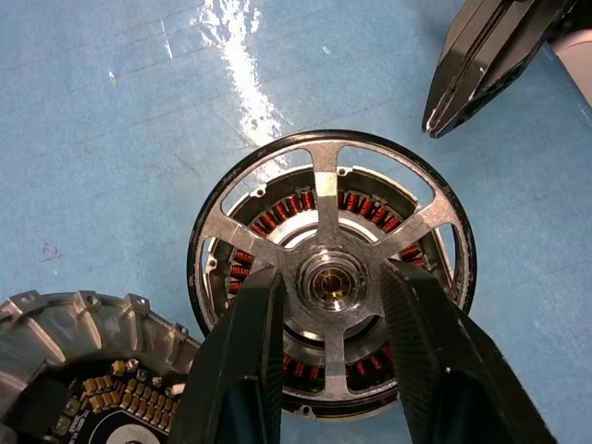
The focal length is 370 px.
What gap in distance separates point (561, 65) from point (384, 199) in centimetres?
14.8

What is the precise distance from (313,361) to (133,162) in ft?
0.476

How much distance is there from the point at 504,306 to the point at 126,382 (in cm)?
15.3

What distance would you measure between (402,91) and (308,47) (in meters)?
0.057

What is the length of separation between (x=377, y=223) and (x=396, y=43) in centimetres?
13.0

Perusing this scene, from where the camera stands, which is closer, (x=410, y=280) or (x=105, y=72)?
(x=410, y=280)

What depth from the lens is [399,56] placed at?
0.192 meters

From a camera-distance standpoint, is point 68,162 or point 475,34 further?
point 68,162

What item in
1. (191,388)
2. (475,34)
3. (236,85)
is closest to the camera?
(191,388)

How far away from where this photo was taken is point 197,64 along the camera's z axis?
20.3cm

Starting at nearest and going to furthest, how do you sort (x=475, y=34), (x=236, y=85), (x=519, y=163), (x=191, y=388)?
(x=191, y=388) < (x=475, y=34) < (x=519, y=163) < (x=236, y=85)

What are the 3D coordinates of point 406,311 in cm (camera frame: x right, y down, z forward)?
(2.3, 1.8, 7.7)

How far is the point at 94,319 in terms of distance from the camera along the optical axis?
3.69 inches

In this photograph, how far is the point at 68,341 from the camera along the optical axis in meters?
0.086

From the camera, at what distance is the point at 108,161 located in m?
0.194

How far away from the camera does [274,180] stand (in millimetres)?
119

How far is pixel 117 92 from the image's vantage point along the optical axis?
20.3 centimetres

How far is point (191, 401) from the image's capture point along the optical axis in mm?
59

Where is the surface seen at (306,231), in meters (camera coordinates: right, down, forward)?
(0.003, 0.002, 0.110)

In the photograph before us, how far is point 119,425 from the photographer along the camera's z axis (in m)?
0.089

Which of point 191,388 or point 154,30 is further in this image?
point 154,30

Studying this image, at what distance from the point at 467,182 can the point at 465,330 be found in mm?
124

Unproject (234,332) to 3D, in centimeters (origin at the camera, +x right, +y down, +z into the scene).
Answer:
(-1.2, 2.1, 7.0)
